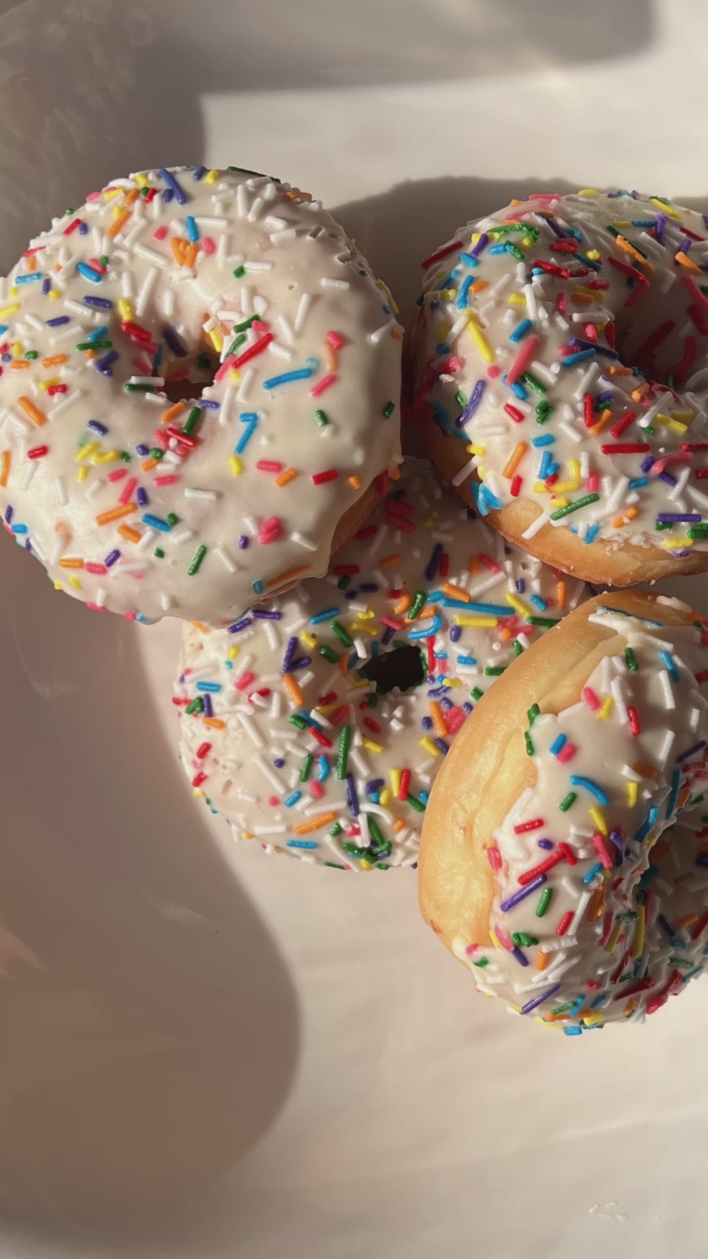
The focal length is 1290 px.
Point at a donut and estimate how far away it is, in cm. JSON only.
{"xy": [359, 677], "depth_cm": 26.3}
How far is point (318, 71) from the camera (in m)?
0.278
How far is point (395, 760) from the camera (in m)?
0.259
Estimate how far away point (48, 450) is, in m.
0.229
